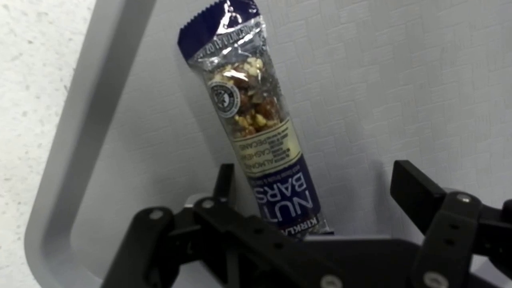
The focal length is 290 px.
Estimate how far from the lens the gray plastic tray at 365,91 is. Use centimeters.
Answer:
16.5 cm
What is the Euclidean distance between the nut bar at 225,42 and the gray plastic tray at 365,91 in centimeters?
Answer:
8.2 cm
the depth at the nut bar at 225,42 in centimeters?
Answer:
14.6 cm
